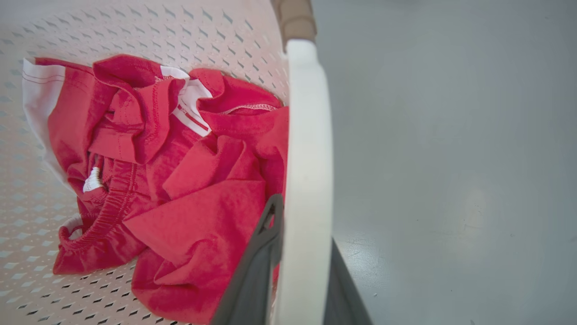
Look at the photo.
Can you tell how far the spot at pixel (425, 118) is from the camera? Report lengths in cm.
31.5
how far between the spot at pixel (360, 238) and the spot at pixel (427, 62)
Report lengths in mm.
272
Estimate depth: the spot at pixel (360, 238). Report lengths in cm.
34.7
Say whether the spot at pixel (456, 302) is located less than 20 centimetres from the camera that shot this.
No
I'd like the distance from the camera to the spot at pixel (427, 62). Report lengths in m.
0.310
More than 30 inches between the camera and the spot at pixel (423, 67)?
No
